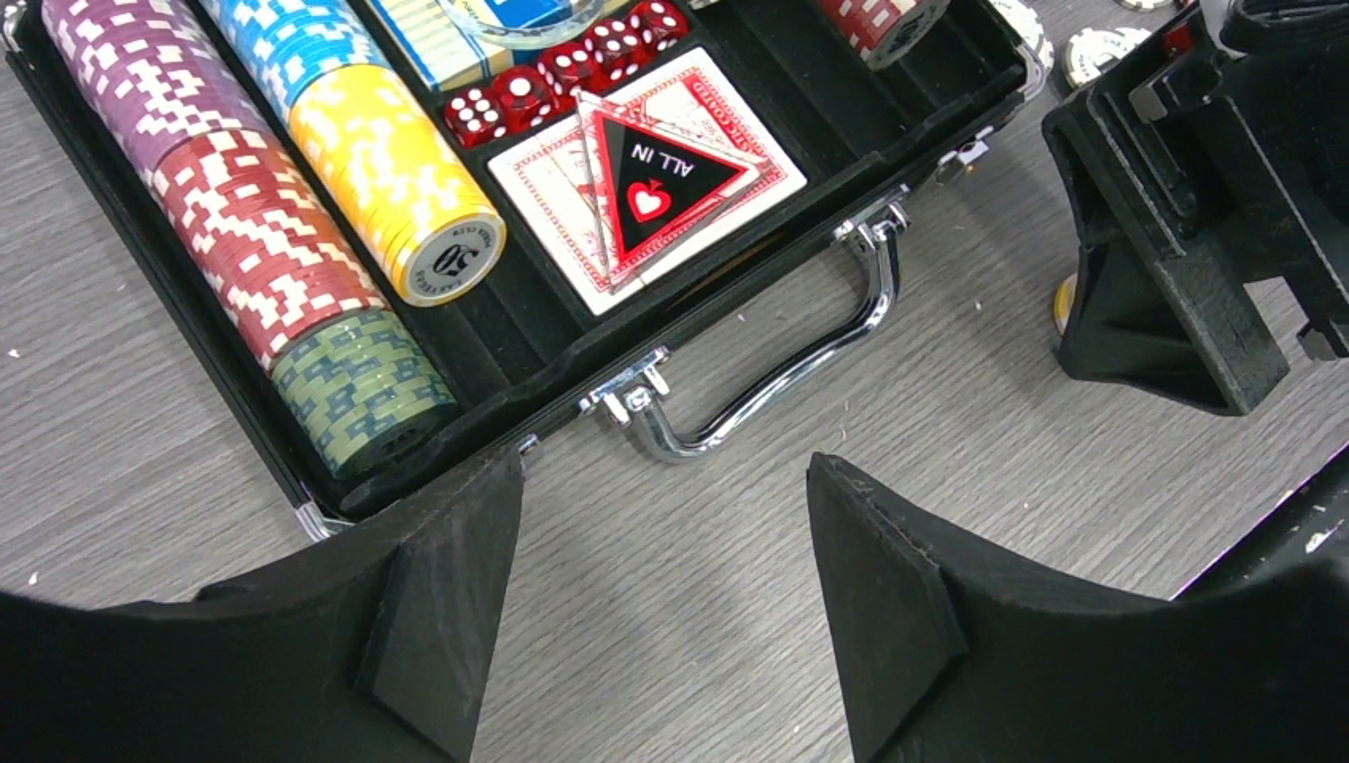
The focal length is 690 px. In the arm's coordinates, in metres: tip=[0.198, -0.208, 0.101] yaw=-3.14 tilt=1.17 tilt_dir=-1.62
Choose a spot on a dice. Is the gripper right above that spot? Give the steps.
Dice: at (568, 70)
Where the gripper would land: (632, 512)
Gap right in the picture ~ -0.028 m
Gap up in the picture ~ 0.147 m
Picture right, in the arm's axes = (cos(yaw), sin(yaw)) = (cos(-3.14), sin(-3.14)) = (-1.000, -0.002)
Picture up, in the arm's axes = (-sin(yaw), cos(yaw)) = (0.002, -1.000)
Move = gap right * picture right + gap up * picture up = -0.028 * (-1.000, -0.002) + 0.147 * (0.002, -1.000) = (0.028, -0.147) m
Target = tip + move = (0.198, -0.208) + (0.028, -0.147) = (0.226, -0.355) m
Length of the move = sqrt(0.028**2 + (-0.147)**2) = 0.150 m
Lined up (within 0.02 m)? 0.150 >= 0.02, so no
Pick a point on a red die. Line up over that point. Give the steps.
Red die: at (474, 120)
Where the gripper would land: (632, 512)
Gap right in the picture ~ -0.058 m
Gap up in the picture ~ 0.124 m
Picture right, in the arm's axes = (cos(yaw), sin(yaw)) = (cos(-3.14), sin(-3.14)) = (-1.000, -0.002)
Picture up, in the arm's axes = (-sin(yaw), cos(yaw)) = (0.002, -1.000)
Move = gap right * picture right + gap up * picture up = -0.058 * (-1.000, -0.002) + 0.124 * (0.002, -1.000) = (0.058, -0.124) m
Target = tip + move = (0.198, -0.208) + (0.058, -0.124) = (0.256, -0.332) m
Length of the move = sqrt(0.058**2 + (-0.124)**2) = 0.137 m
Lined up before moving (within 0.02 m)? 0.137 >= 0.02, so no
